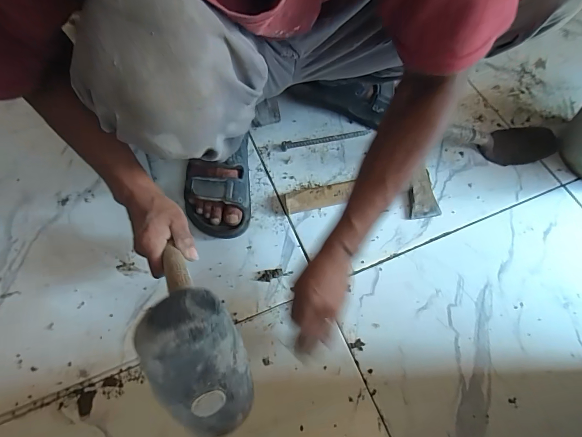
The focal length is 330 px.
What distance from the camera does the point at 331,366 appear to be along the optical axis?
1.571 feet

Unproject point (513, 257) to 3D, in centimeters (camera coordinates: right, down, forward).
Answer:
(37.7, 6.7, 55.9)

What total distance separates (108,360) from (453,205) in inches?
24.23

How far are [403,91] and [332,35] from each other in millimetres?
140

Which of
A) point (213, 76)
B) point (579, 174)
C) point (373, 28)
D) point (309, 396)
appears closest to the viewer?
point (213, 76)

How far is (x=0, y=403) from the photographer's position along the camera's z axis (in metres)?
0.440

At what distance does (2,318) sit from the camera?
496 mm

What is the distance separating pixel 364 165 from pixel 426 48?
15.8cm

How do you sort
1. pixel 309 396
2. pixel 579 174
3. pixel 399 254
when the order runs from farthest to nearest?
pixel 579 174
pixel 399 254
pixel 309 396

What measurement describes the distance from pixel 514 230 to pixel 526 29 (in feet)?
1.139

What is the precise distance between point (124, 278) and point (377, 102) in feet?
1.794

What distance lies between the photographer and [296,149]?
64.5cm

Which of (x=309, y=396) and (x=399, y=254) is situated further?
(x=399, y=254)

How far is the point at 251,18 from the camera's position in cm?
22.0

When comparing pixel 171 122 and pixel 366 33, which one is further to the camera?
pixel 366 33

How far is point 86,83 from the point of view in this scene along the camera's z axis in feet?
0.706

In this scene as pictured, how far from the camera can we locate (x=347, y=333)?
0.498 m

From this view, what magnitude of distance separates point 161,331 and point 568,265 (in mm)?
646

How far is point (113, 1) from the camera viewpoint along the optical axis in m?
0.194

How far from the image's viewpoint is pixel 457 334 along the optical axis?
50.1cm

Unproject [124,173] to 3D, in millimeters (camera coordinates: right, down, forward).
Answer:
(-208, -56, 411)

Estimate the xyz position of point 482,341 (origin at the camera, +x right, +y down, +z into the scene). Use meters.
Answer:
(0.289, 0.185, 0.499)
